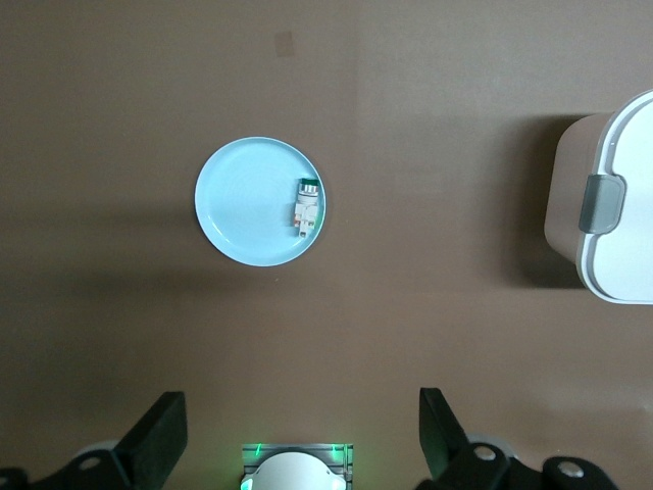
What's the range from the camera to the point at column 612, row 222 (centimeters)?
42.8
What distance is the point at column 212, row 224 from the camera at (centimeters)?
58.0
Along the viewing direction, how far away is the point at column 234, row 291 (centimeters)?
61.5
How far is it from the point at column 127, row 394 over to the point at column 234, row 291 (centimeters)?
27.1
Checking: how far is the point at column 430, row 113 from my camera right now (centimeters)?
54.4
